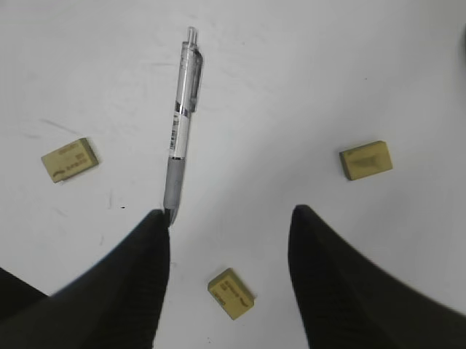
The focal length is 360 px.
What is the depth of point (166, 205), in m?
0.271
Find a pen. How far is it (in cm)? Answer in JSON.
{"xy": [180, 123], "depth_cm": 26.3}
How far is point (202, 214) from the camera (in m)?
0.273
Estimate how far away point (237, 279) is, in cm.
27.7
